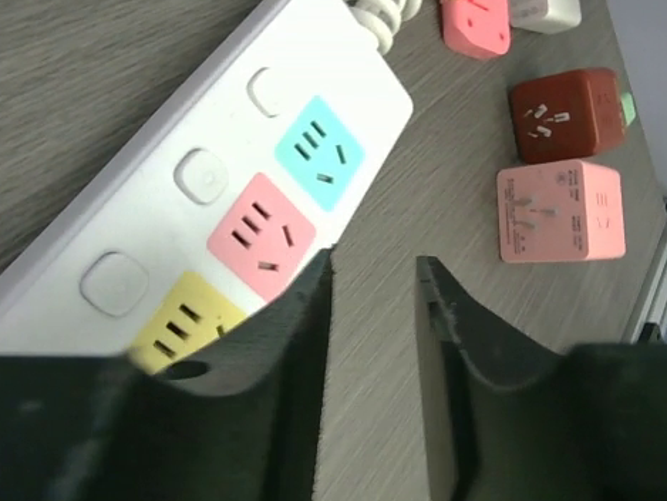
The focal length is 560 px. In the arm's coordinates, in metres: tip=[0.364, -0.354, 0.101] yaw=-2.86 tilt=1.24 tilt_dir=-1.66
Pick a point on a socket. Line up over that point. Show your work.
Socket: pixel (263, 238)
Where the gripper would land: (254, 272)
Gap right in the picture ≈ 0.002 m
Gap up in the picture ≈ 0.012 m
Picture right, in the arm's axes = (cos(yaw), sin(yaw)) = (cos(-2.86), sin(-2.86)) = (-0.961, -0.278)
Picture up, in the arm's axes = (-sin(yaw), cos(yaw)) = (0.278, -0.961)
Move = gap right · picture right + gap up · picture up = 0.002 · (-0.961, -0.278) + 0.012 · (0.278, -0.961) = (0.001, -0.012) m
New position = tip + move = (0.364, -0.354) + (0.001, -0.012) = (0.365, -0.366) m
Length of the move = √(0.001² + (-0.012)²) = 0.012 m
Lined up before the move (within 0.02 m)? 0.012 < 0.02, so yes
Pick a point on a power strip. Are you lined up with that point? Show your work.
Power strip: pixel (251, 171)
Where the gripper would land: (254, 272)
Gap right in the picture ≈ -0.005 m
Gap up in the picture ≈ 0.034 m
Picture right, in the arm's axes = (cos(yaw), sin(yaw)) = (cos(-2.86), sin(-2.86)) = (-0.961, -0.278)
Picture up, in the arm's axes = (-sin(yaw), cos(yaw)) = (0.278, -0.961)
Move = gap right · picture right + gap up · picture up = -0.005 · (-0.961, -0.278) + 0.034 · (0.278, -0.961) = (0.014, -0.031) m
New position = tip + move = (0.364, -0.354) + (0.014, -0.031) = (0.378, -0.385) m
Length of the move = √(0.014² + (-0.031)²) = 0.034 m
Lined up (within 0.02 m)? 0.034 ≥ 0.02, so no
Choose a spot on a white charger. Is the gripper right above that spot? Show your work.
White charger: pixel (545, 3)
Where the gripper would land: (254, 272)
Gap right in the picture ≈ 0.216 m
Gap up in the picture ≈ 0.190 m
Picture right, in the arm's axes = (cos(yaw), sin(yaw)) = (cos(-2.86), sin(-2.86)) = (-0.961, -0.278)
Picture up, in the arm's axes = (-sin(yaw), cos(yaw)) = (0.278, -0.961)
Move = gap right · picture right + gap up · picture up = 0.216 · (-0.961, -0.278) + 0.190 · (0.278, -0.961) = (-0.155, -0.243) m
New position = tip + move = (0.364, -0.354) + (-0.155, -0.243) = (0.209, -0.597) m
Length of the move = √((-0.155)² + (-0.243)²) = 0.288 m
Lined up (within 0.02 m)? 0.288 ≥ 0.02, so no
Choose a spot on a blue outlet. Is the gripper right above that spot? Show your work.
Blue outlet: pixel (317, 150)
Where the gripper would land: (254, 272)
Gap right in the picture ≈ 0.024 m
Gap up in the picture ≈ 0.047 m
Picture right, in the arm's axes = (cos(yaw), sin(yaw)) = (cos(-2.86), sin(-2.86)) = (-0.961, -0.278)
Picture up, in the arm's axes = (-sin(yaw), cos(yaw)) = (0.278, -0.961)
Move = gap right · picture right + gap up · picture up = 0.024 · (-0.961, -0.278) + 0.047 · (0.278, -0.961) = (-0.010, -0.052) m
New position = tip + move = (0.364, -0.354) + (-0.010, -0.052) = (0.354, -0.406) m
Length of the move = √((-0.010)² + (-0.052)²) = 0.053 m
Lined up (within 0.02 m)? 0.053 ≥ 0.02, so no
